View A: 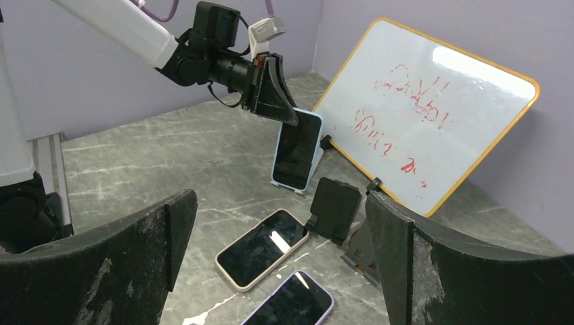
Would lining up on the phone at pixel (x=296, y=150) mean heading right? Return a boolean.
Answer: true
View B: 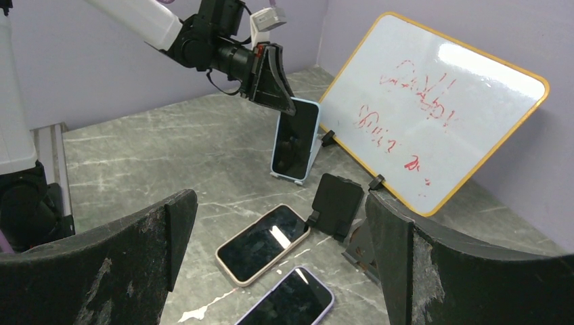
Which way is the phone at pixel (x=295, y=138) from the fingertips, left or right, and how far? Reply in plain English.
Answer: 0.010 m right to line up with the phone at pixel (x=295, y=138).
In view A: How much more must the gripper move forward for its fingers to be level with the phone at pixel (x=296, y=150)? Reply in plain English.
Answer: The phone at pixel (x=296, y=150): 0.287 m.
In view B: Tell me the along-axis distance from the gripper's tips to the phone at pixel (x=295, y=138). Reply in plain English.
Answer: 0.304 m ahead.
